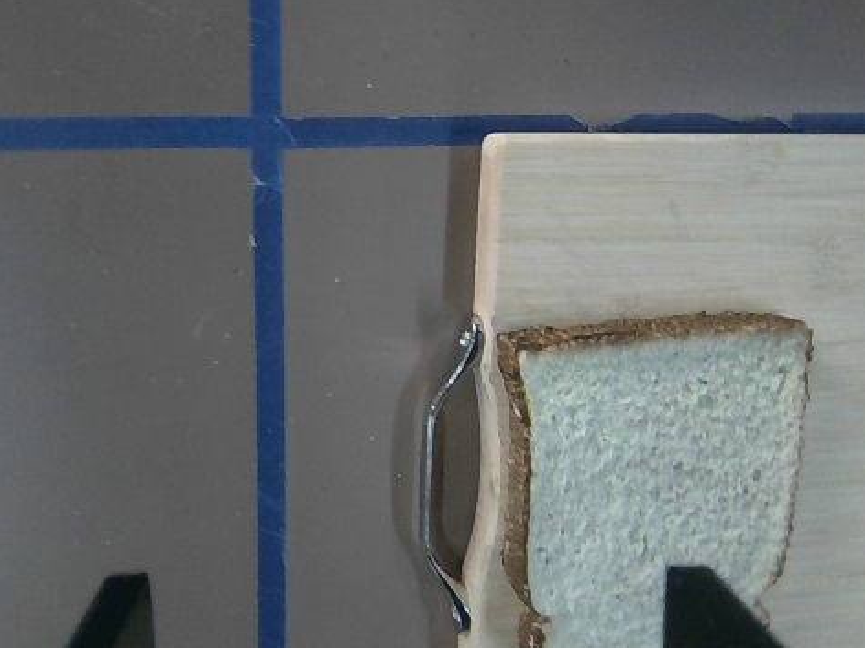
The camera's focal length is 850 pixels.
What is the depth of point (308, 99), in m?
0.272
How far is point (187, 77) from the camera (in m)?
0.265
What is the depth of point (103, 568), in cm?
29.2
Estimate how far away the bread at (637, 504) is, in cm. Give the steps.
Real size ≈ 10.4 cm
Opposite edges: (508, 508), (792, 500)
Size in the image = √((792 − 508)² + (508 − 500)²) = 284 px
Distance from the camera = focal length × real size ÷ size in the image = 850 × 10.4 ÷ 284 = 31.1 cm
